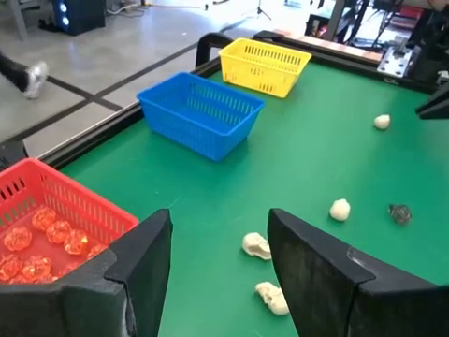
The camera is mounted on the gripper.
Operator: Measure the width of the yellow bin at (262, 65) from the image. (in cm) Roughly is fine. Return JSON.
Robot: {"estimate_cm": 15}
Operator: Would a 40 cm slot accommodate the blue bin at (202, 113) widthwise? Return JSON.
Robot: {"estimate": true}
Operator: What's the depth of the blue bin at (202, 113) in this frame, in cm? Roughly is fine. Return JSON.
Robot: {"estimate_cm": 50}
